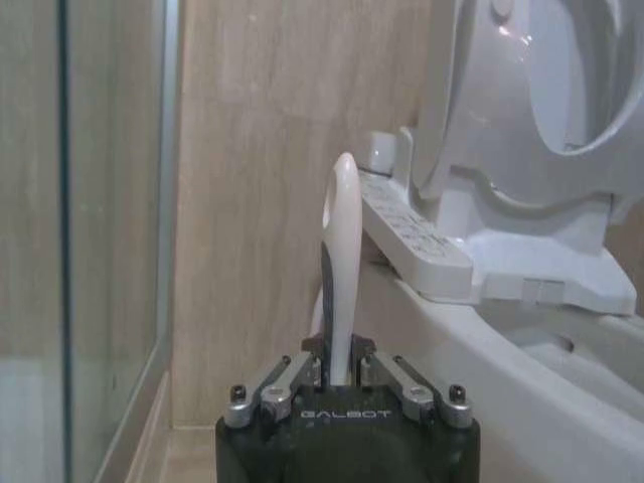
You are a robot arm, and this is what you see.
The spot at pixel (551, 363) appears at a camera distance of 56cm.
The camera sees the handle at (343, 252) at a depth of 19cm.
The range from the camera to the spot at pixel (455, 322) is 42cm.
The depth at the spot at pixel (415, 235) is 38cm.
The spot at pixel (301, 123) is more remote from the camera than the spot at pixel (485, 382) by 42cm.
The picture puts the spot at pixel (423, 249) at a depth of 35cm.
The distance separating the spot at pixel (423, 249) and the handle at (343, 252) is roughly 19cm.
